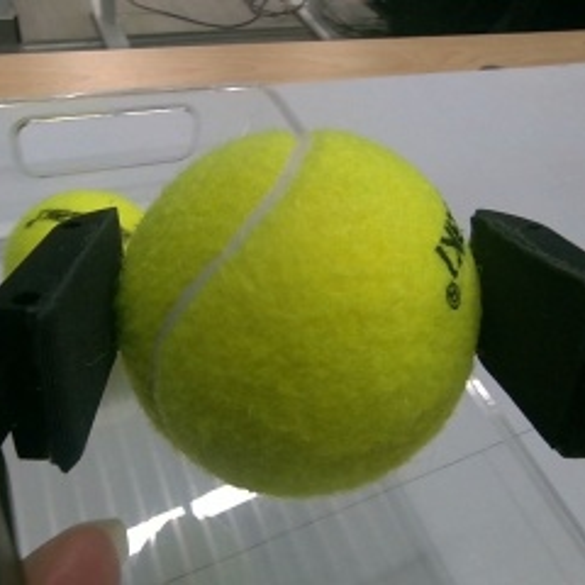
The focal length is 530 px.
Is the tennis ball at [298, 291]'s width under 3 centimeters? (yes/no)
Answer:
No.
